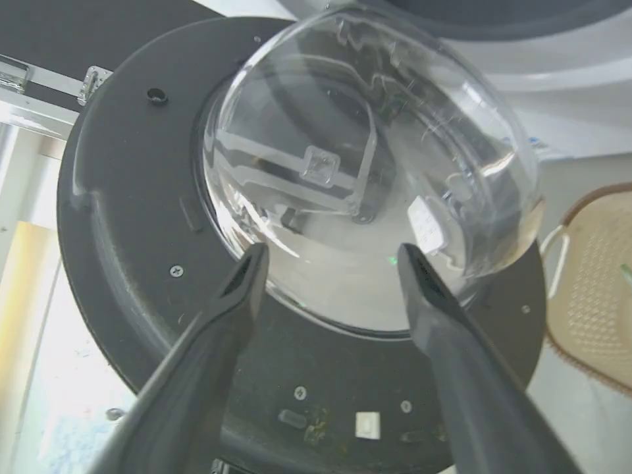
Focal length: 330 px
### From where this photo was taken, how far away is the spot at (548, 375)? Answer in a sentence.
The camera is separated from the spot at (548, 375) by 547 millimeters.

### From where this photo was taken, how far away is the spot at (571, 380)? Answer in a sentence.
The camera is separated from the spot at (571, 380) by 510 millimeters.

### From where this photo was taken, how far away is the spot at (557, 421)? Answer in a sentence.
The camera is separated from the spot at (557, 421) by 519 millimeters.

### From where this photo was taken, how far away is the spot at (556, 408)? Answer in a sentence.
The camera is separated from the spot at (556, 408) by 523 millimeters.

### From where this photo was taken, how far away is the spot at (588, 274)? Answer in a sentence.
The camera is separated from the spot at (588, 274) by 442 millimeters.

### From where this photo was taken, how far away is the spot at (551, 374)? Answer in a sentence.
The camera is separated from the spot at (551, 374) by 543 millimeters.

